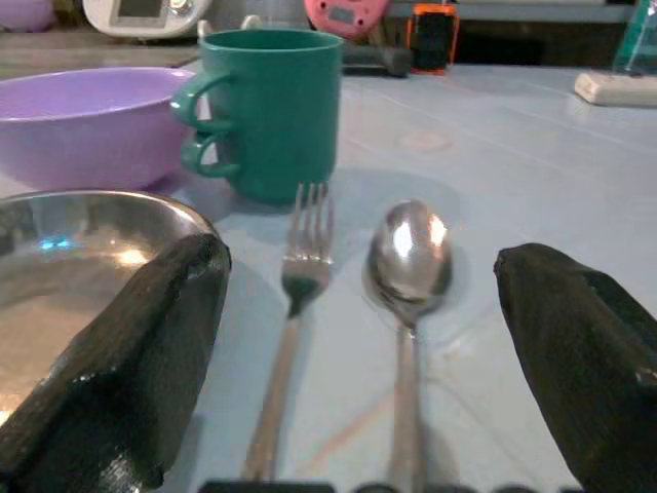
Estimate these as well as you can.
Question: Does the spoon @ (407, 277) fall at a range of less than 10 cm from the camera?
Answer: No.

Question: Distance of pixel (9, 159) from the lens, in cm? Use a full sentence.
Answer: Seen from the camera, pixel (9, 159) lies at a depth of 20.5 cm.

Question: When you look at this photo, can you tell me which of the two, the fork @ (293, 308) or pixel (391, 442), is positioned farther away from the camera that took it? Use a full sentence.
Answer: Between the fork @ (293, 308) and pixel (391, 442), the greater distance from the camera belongs to the fork @ (293, 308).

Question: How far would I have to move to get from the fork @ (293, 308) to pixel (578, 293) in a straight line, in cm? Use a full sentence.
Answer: The 3D distance between the fork @ (293, 308) and pixel (578, 293) comes to 12.1 cm.

